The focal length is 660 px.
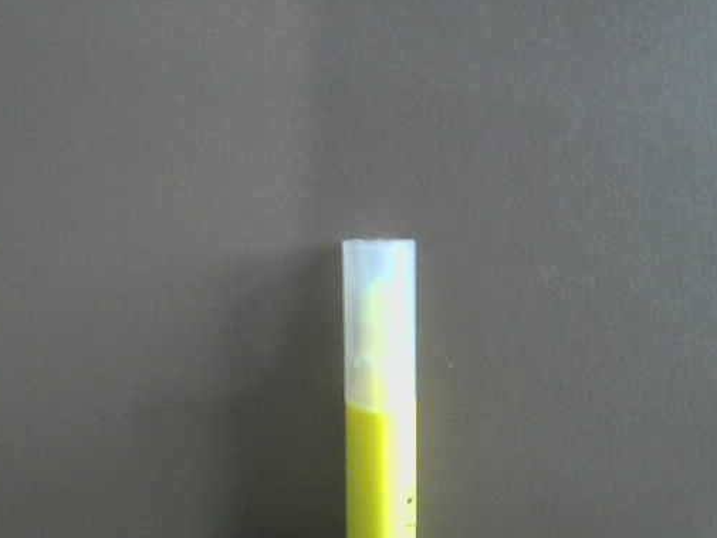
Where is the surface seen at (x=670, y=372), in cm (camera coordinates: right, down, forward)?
(7.1, 2.4, 15.2)

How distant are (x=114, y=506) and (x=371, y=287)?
8.1cm

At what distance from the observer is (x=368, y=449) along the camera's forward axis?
132 millimetres

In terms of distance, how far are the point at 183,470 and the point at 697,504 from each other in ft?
0.39

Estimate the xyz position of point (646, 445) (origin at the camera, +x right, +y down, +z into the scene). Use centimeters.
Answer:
(6.6, 4.0, 15.3)

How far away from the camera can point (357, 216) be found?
0.15 m

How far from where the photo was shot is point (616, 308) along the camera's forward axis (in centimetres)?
15.1

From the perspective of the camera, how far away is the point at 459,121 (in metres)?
0.15

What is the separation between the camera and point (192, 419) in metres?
0.15

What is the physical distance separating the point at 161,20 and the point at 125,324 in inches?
2.65

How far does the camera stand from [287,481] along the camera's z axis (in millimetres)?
150

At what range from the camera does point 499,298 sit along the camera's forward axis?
0.489 feet

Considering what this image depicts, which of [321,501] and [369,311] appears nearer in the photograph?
[369,311]

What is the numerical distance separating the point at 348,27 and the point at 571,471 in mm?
112

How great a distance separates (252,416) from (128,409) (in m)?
0.03

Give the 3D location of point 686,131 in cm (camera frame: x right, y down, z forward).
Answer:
(7.2, -3.0, 14.9)

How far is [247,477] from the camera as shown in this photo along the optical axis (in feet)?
0.49

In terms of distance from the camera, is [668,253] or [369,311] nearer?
[369,311]

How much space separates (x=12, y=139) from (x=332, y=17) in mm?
75

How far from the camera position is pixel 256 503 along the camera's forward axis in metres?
0.15
